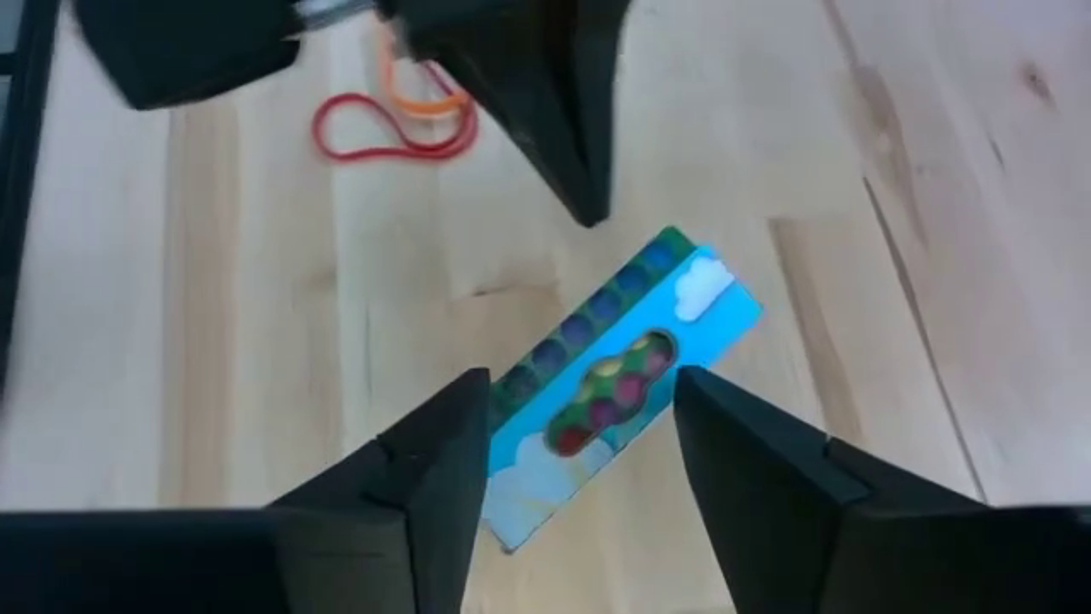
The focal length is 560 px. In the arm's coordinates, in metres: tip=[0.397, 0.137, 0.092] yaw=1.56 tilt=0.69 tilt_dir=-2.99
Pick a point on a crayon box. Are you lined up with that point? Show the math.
Crayon box: pixel (617, 384)
Going straight down, the gripper lands at: (597, 406)
Offset right in the picture ≈ 0.005 m
Offset up in the picture ≈ 0.005 m
Picture right, in the arm's axes = (cos(yaw), sin(yaw)) = (cos(1.56), sin(1.56)) = (0.011, 1.000)
Picture up, in the arm's axes = (-sin(yaw), cos(yaw)) = (-1.000, 0.011)
Move = offset right · picture right + offset up · picture up = 0.005 · (0.011, 1.000) + 0.005 · (-1.000, 0.011) = (-0.005, 0.005) m
Goal = tip + move = (0.397, 0.137) + (-0.005, 0.005) = (0.392, 0.142) m
Length of the move = √((-0.005)² + 0.005²) = 0.007 m
Lined up (within 0.02 m)? 0.007 < 0.02, so yes
